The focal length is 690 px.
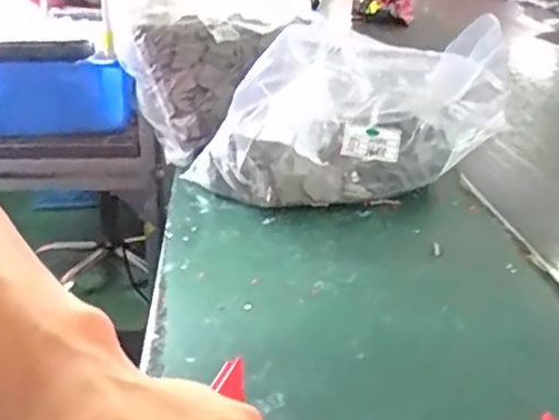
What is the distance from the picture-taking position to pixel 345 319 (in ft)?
1.474

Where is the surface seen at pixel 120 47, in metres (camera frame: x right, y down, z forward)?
(-0.163, -0.167, 0.712)

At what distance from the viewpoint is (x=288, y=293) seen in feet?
1.541

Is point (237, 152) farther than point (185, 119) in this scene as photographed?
No

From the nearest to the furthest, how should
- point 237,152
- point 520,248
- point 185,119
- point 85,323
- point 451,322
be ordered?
point 85,323 < point 451,322 < point 520,248 < point 237,152 < point 185,119

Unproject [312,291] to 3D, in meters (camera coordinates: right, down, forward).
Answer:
(0.023, 0.055, 0.472)

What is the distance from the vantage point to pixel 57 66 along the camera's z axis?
0.770 meters

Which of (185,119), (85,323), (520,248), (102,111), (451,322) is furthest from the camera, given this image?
(102,111)

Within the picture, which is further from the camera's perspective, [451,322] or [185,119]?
[185,119]

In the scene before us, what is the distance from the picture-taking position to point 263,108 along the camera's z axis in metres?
0.568

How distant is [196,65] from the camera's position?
0.710m

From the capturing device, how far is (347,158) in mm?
580

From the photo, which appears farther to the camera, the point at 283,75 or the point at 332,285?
the point at 283,75

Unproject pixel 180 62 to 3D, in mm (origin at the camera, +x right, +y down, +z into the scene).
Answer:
(-98, -146, 688)

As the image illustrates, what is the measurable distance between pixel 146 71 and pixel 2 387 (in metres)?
0.496

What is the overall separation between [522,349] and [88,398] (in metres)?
0.265

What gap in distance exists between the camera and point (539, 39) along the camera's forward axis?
4.286 feet

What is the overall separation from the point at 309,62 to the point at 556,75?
85.6 cm

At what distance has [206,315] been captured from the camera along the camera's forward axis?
0.450 metres

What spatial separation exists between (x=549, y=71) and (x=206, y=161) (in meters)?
0.883

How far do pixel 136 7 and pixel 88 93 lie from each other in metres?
0.120

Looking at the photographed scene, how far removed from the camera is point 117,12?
0.708 metres

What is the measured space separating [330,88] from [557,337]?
0.258 m
